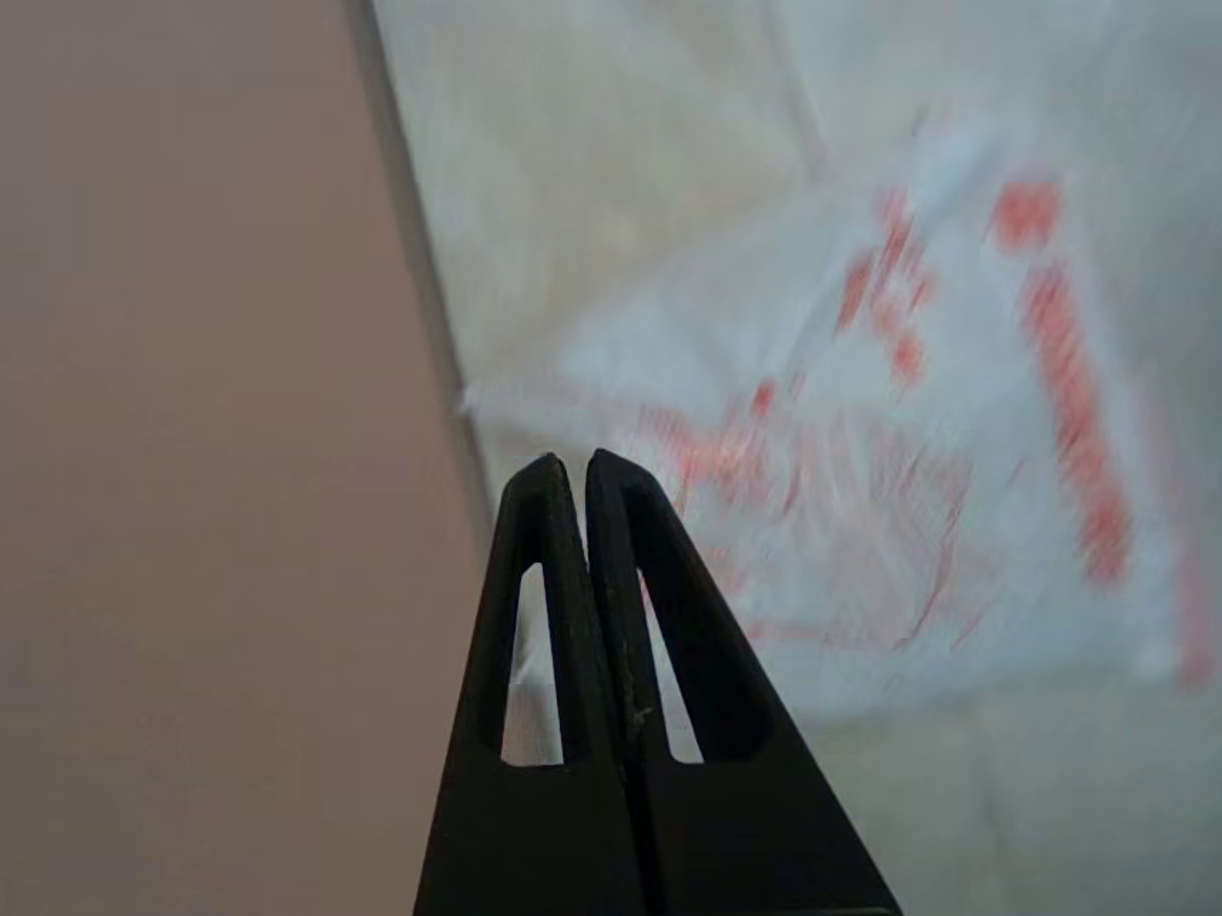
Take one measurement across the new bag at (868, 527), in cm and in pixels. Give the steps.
Physical size ~ 33.5 cm
Edges: (733, 229), (946, 698)
Size in pixels = sqrt((946 - 733)**2 + (698 - 229)**2) = 515 px
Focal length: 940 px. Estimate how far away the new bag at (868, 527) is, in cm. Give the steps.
Depth = focal length * physical size / size in pixels = 940 * 33.5 / 515 = 61.1 cm
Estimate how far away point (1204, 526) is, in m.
0.631
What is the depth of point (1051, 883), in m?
0.655
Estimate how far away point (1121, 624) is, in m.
0.615
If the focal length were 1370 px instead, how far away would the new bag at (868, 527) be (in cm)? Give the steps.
Depth = focal length * physical size / size in pixels = 1370 * 33.5 / 515 = 89.1 cm
